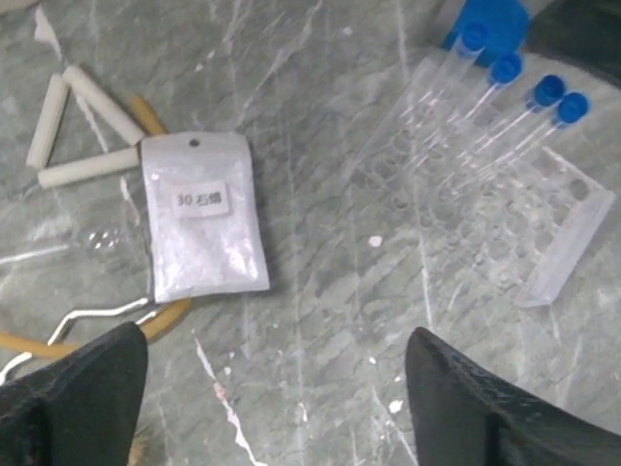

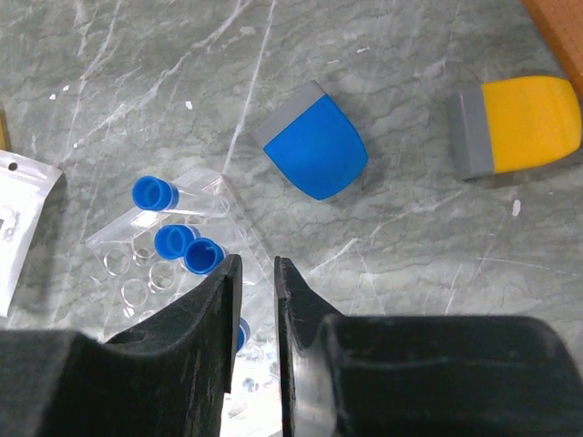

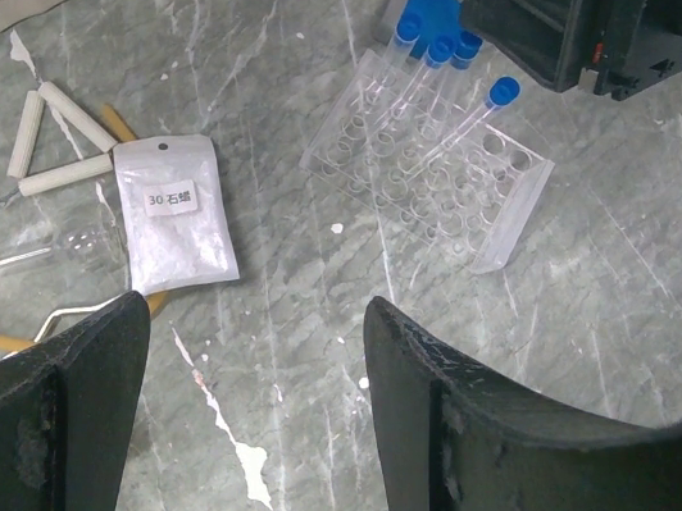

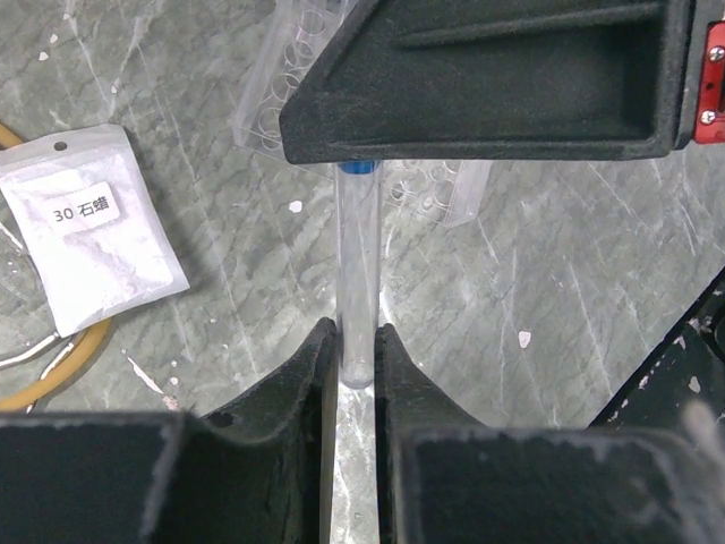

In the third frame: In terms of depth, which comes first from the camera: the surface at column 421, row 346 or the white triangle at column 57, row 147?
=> the surface at column 421, row 346
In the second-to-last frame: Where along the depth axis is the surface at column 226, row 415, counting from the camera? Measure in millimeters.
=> around 317 mm
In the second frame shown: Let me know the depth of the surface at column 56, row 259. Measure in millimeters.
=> around 246 mm
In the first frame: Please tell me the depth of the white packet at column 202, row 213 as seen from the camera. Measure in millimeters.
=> around 307 mm
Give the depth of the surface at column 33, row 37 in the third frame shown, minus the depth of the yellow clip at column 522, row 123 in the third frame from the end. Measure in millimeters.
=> 137 mm
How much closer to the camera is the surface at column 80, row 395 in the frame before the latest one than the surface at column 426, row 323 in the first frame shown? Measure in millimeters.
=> 237 mm
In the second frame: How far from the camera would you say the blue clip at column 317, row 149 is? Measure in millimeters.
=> around 201 mm
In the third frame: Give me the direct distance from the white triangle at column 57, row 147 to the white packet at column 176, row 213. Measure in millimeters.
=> around 89 mm
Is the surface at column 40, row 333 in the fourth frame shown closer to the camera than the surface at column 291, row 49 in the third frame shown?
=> yes
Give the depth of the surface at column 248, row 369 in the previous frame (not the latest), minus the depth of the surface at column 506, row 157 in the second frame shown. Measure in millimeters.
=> 136 mm
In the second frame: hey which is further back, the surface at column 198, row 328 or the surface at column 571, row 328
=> the surface at column 571, row 328
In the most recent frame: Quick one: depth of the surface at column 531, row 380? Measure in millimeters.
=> around 299 mm
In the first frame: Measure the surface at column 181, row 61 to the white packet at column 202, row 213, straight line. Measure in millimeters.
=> around 98 mm
